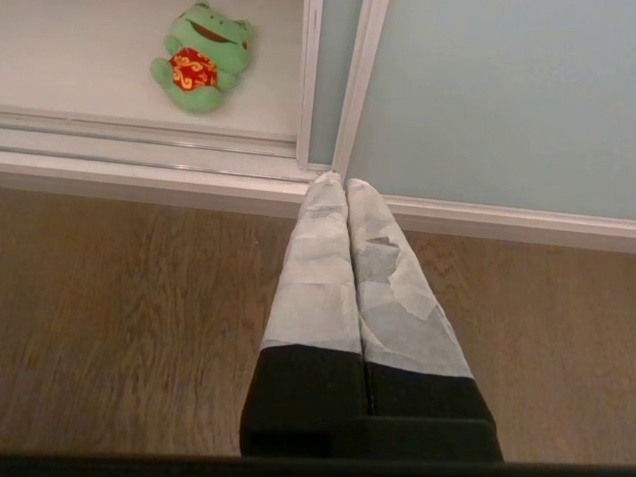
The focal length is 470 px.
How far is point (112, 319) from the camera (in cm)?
68.2
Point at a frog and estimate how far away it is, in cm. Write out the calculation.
Location: (206, 44)
Edge pixels: (178, 106), (224, 15)
Apparent span = √((224 − 178)² + (106 − 15)²) = 102 px
Real span ≈ 16.2 cm
Distance from the camera = focal length × real span / apparent span = 470 × 16.2 / 102 = 74.6 cm
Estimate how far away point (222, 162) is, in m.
0.720
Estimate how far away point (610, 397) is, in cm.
67.4
